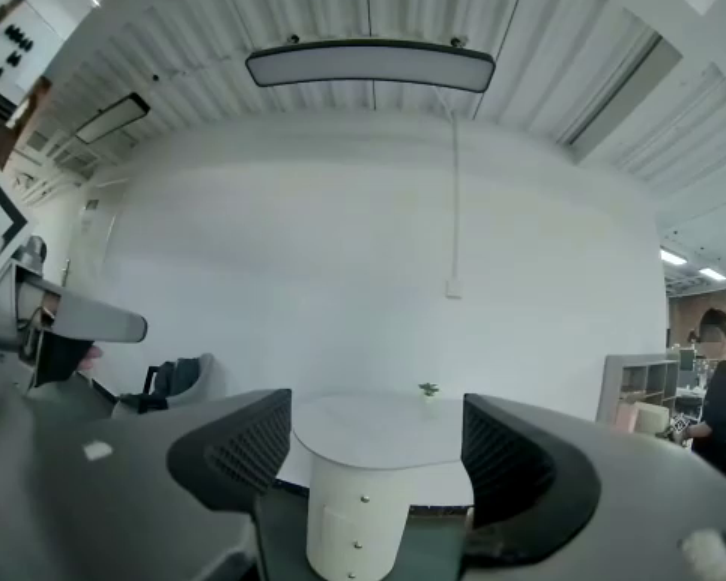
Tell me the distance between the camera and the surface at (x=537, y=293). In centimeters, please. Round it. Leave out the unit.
105
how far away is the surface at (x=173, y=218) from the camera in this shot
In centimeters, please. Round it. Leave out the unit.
139
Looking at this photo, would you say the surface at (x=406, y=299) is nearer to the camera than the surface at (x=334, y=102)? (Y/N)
Y.
